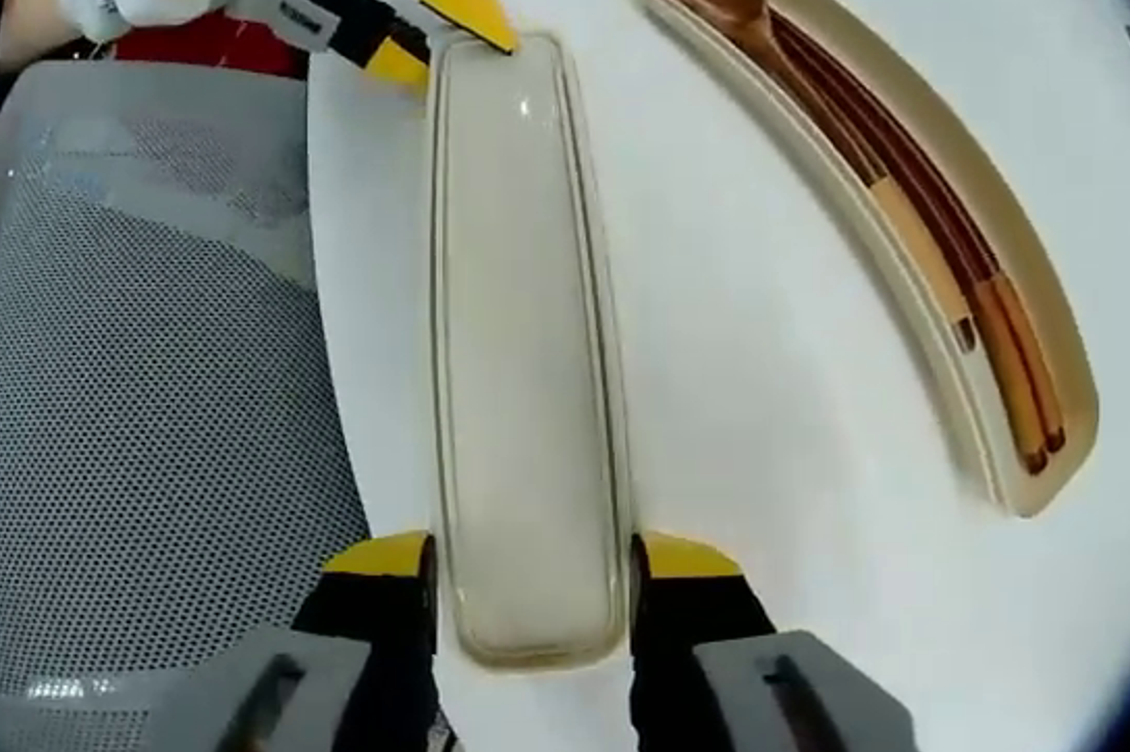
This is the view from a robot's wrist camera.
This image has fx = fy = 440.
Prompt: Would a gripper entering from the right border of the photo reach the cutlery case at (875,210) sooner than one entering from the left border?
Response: yes

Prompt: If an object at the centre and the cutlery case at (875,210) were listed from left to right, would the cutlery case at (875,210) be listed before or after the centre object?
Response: after

